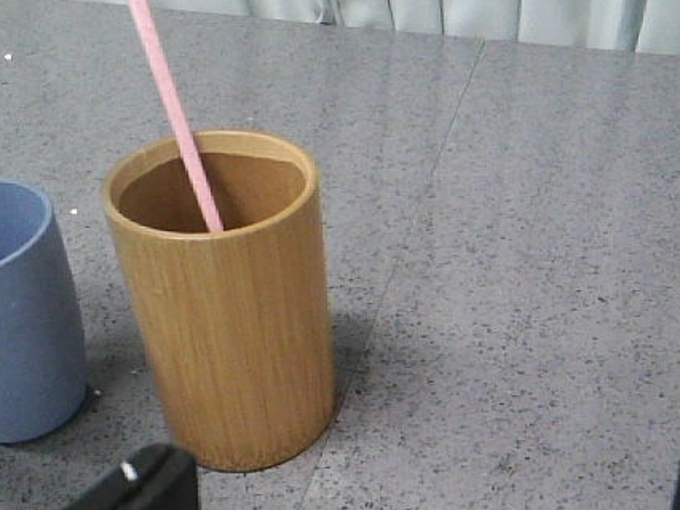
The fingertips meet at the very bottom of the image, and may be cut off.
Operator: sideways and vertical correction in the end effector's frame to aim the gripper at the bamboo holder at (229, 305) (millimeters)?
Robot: The sideways and vertical offset from the gripper's axis to the bamboo holder at (229, 305) is 76 millimeters to the left and 43 millimeters down.
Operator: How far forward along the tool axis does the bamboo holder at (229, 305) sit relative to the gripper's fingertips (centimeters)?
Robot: Still 17.7 centimeters.
